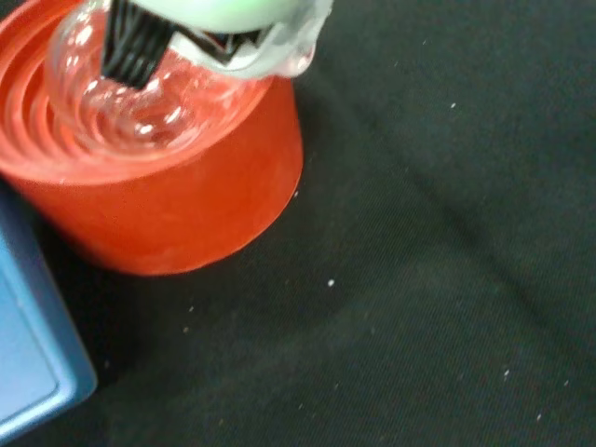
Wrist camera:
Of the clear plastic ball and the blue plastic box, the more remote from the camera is the clear plastic ball.
